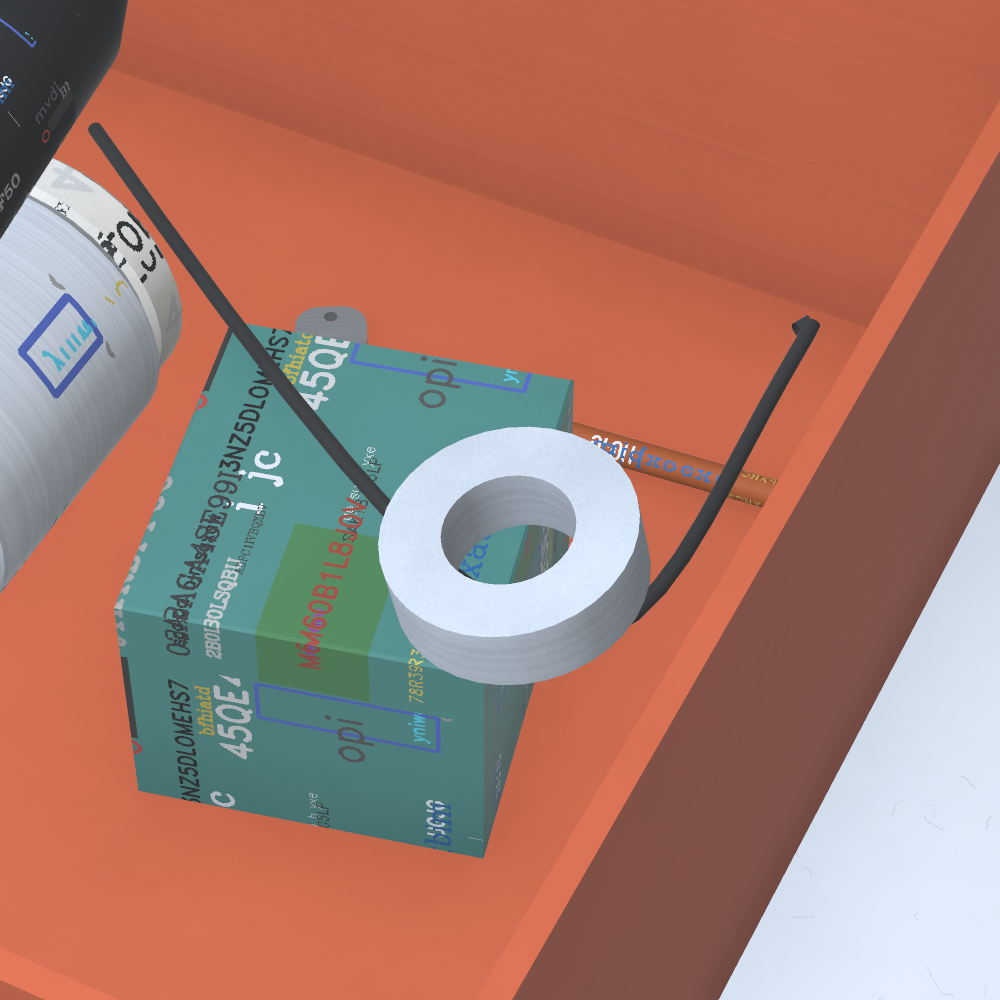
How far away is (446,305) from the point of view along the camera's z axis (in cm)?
96.4

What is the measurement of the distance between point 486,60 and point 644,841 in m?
0.353

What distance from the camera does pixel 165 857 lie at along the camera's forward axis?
830 mm

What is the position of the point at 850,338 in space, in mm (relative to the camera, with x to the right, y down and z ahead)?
(104, -48, 955)

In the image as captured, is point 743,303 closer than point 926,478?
No

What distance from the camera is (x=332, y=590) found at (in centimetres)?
79.0

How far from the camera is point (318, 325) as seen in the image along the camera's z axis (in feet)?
3.126

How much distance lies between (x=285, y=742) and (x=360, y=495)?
0.214 feet

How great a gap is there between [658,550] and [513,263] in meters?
0.121

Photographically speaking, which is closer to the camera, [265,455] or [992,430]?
[265,455]

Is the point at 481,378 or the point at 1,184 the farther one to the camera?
the point at 481,378

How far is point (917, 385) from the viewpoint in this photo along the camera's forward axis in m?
0.770

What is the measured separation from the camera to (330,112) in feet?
3.282

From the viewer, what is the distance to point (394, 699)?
788 millimetres

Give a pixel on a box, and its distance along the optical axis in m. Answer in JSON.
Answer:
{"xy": [305, 607], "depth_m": 0.786}

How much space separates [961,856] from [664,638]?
103 mm

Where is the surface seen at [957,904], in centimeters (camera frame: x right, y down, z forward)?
(11.8, 10.4, 82.6)

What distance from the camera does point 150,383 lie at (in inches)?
33.07
